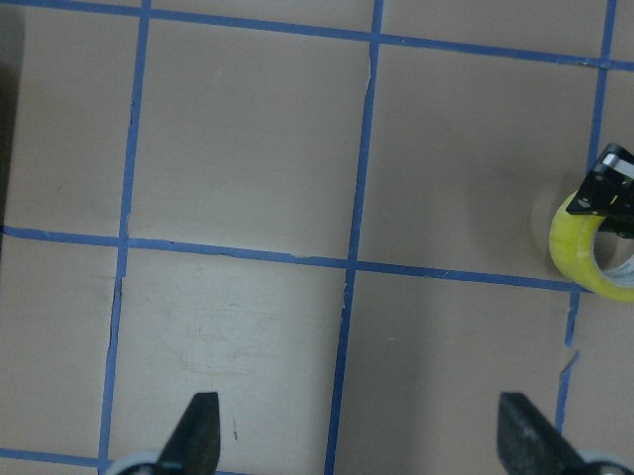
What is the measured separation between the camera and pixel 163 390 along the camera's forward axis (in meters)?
0.490

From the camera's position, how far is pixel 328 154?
18.57 inches

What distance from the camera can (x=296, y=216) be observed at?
1.566 feet

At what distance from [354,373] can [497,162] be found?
26.6 cm

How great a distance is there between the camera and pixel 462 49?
0.463 metres

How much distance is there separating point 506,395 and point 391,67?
397 mm

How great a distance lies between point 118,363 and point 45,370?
0.079m

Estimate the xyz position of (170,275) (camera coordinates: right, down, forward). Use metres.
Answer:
(-0.160, 0.041, 0.480)

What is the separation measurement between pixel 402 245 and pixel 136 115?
0.301m

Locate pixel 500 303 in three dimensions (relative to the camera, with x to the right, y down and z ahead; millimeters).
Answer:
(185, 71, 489)

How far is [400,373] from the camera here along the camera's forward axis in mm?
494

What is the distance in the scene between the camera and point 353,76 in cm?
46.4

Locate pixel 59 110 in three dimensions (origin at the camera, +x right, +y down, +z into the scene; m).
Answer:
(-0.265, -0.126, 0.462)

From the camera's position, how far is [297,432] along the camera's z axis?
1.625ft

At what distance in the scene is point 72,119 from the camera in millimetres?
464

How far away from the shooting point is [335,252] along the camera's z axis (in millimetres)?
481

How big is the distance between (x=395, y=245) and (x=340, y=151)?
11.3 centimetres

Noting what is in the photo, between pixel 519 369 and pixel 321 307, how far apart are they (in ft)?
0.735
